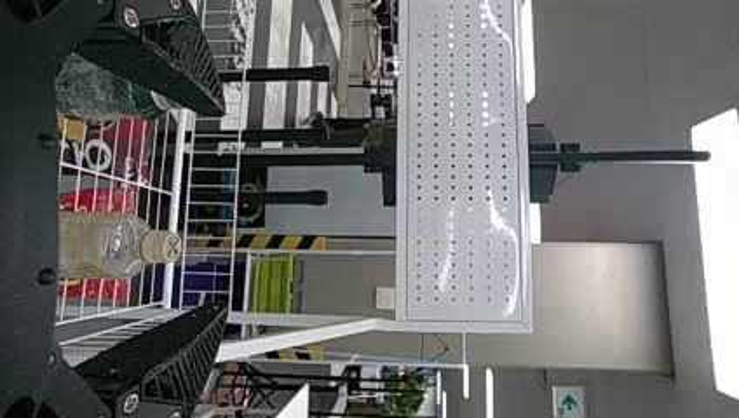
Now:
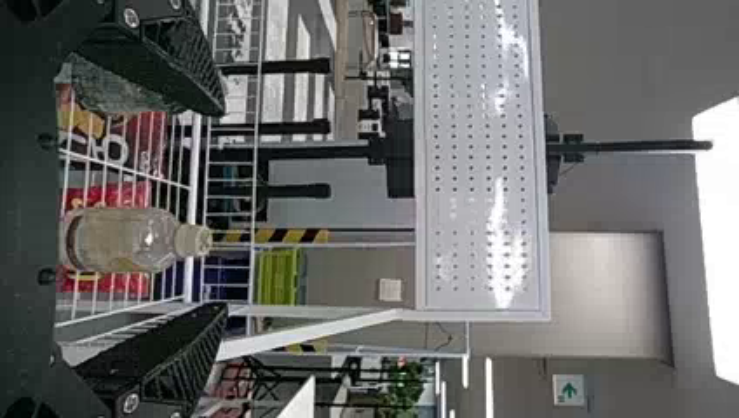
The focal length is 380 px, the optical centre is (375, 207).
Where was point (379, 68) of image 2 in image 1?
[382, 77]
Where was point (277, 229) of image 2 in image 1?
[275, 235]
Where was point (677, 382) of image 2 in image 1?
[677, 396]
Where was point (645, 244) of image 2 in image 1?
[645, 255]
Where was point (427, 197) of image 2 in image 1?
[409, 206]
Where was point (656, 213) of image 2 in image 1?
[656, 223]
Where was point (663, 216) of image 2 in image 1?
[663, 226]
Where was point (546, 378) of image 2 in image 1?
[546, 390]
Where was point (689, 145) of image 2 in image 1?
[687, 155]
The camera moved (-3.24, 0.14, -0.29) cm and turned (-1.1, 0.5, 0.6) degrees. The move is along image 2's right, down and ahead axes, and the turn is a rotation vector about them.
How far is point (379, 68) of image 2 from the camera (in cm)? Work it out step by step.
Same point in image 1: (382, 77)
Lens distortion: small
Corrected for the turn = (382, 77) rotated by (1.1, -0.5, -0.6) degrees = (377, 69)
Parallax in x = 377 - 379 = -2 px, too small to triangulate
Depth ≈ 884.0 cm
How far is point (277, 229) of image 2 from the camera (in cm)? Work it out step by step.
Same point in image 1: (275, 235)
Lens distortion: small
Corrected for the turn = (275, 235) rotated by (1.1, -0.5, -0.6) degrees = (272, 229)
Parallax in x = 272 - 277 = -5 px, too small to triangulate
Depth ≈ 225.5 cm
